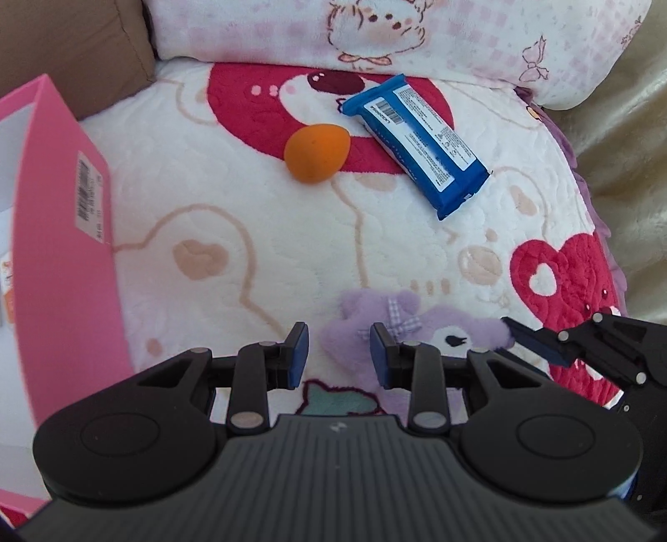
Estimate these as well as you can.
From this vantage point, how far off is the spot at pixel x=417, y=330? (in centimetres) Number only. 17.5
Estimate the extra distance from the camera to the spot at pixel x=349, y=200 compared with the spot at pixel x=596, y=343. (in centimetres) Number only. 9.3
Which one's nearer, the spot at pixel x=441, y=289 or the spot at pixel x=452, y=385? spot at pixel x=452, y=385
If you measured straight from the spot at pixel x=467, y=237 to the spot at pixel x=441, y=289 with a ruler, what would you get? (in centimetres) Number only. 5.3
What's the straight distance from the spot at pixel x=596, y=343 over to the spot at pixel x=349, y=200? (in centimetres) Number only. 19.2
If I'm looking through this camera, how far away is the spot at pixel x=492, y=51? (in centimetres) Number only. 25.2
